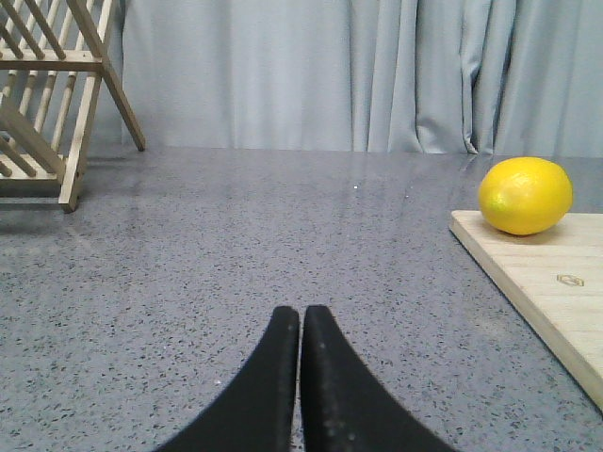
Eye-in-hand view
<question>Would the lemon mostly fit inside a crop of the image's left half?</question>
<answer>no</answer>
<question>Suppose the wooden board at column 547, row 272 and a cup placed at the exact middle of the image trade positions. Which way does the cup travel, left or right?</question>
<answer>right</answer>
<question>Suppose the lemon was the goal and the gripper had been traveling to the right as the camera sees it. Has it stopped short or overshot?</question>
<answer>stopped short</answer>
